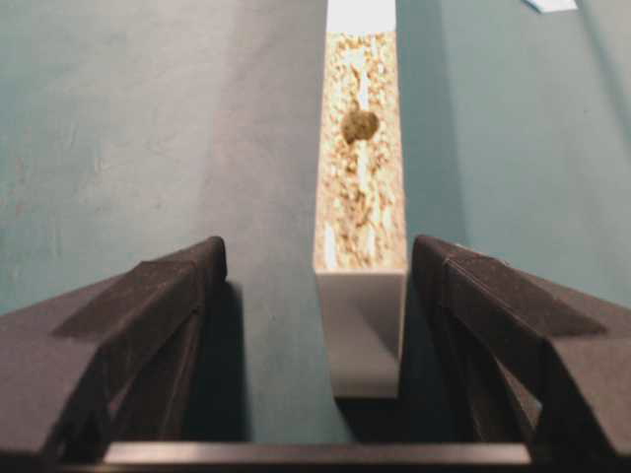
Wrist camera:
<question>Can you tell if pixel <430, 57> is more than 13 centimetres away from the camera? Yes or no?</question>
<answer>Yes.</answer>
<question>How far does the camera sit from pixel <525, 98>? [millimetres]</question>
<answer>Approx. 205 millimetres.</answer>
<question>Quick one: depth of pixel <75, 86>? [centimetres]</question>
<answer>Approx. 22.7 centimetres.</answer>
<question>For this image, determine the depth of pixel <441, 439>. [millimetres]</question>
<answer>Approx. 151 millimetres.</answer>
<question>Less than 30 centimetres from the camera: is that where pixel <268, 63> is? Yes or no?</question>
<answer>Yes.</answer>
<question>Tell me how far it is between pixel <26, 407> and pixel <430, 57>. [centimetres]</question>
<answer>Approx. 18.5 centimetres.</answer>
